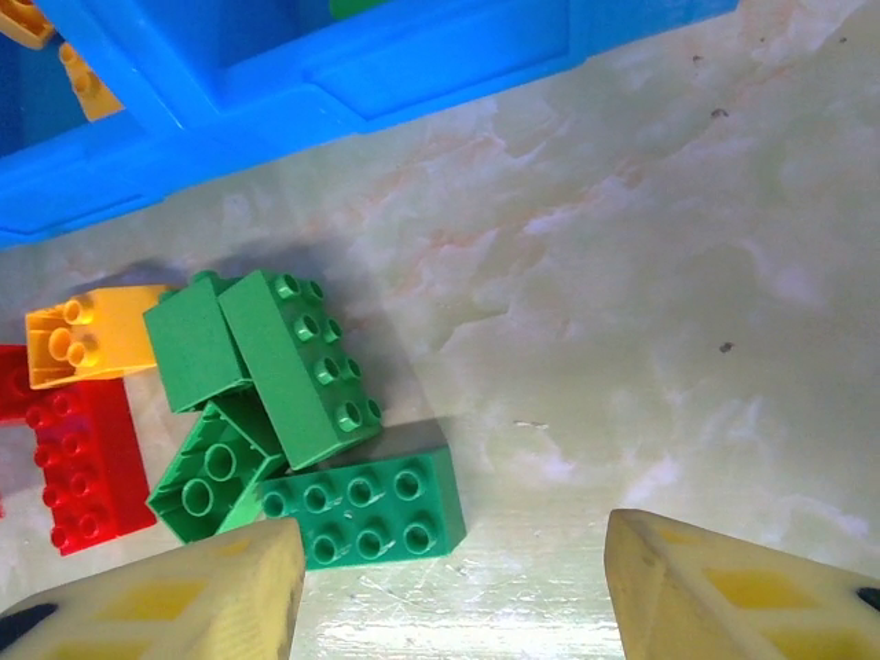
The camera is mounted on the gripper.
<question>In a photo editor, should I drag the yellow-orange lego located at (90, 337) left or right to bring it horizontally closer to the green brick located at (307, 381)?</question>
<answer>Right</answer>
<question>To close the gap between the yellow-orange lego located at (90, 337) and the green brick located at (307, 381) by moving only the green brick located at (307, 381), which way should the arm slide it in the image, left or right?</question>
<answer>Left</answer>
